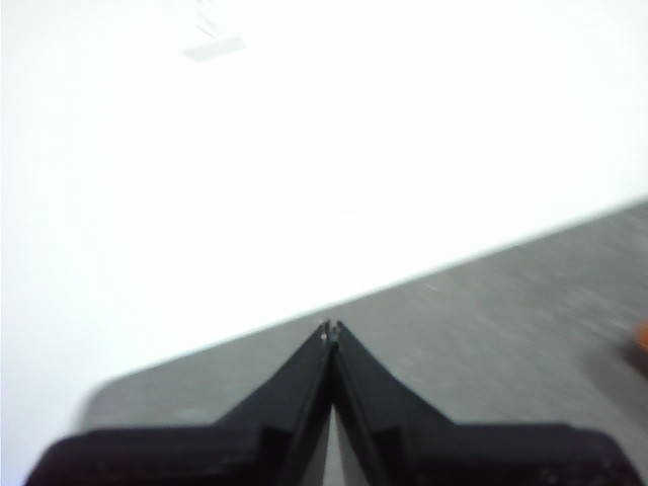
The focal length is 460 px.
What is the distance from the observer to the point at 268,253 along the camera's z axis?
804 mm

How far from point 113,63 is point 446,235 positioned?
2.023 ft

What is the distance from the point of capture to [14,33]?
575 mm

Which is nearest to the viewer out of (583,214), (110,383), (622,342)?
(622,342)

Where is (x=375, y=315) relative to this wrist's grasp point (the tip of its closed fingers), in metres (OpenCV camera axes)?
(0.078, 0.102, 0.694)

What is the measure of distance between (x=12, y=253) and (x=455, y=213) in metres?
0.735

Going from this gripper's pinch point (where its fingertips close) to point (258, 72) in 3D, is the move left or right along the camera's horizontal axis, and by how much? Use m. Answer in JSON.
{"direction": "left", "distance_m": 0.106}

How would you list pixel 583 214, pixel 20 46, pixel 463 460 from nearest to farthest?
pixel 463 460 → pixel 20 46 → pixel 583 214

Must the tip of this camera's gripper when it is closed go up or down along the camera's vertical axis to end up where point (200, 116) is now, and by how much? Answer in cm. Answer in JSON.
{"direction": "up", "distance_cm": 21.3}

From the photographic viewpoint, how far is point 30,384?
0.795m

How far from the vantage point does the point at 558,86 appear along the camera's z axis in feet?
2.617

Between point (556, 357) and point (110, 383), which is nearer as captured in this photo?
point (556, 357)

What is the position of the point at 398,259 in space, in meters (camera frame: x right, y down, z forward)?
(0.128, 0.030, 0.879)

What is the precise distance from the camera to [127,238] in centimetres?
72.9

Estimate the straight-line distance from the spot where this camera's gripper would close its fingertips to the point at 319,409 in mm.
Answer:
31

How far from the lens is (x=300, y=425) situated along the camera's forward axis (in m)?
0.081

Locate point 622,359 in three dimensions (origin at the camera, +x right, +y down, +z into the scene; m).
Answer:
(0.383, 0.153, 0.609)

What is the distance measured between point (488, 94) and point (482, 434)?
2.636 feet

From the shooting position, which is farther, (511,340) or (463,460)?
(511,340)

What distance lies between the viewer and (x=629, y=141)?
2.918ft

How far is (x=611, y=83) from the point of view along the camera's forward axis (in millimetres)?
822

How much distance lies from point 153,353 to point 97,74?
0.476 metres

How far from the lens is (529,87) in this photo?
78.4cm

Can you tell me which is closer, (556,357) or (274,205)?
(556,357)

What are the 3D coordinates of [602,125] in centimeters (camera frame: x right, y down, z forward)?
(50.2, -22.1, 85.6)

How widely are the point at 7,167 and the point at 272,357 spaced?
1.596 feet

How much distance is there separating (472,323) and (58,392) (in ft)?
2.380
